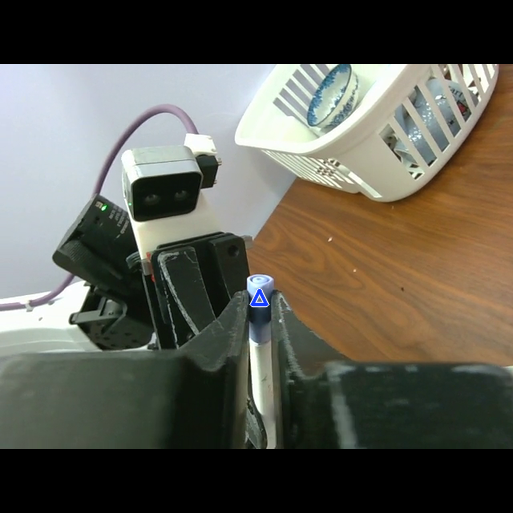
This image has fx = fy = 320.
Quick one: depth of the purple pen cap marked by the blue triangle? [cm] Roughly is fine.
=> 14 centimeters
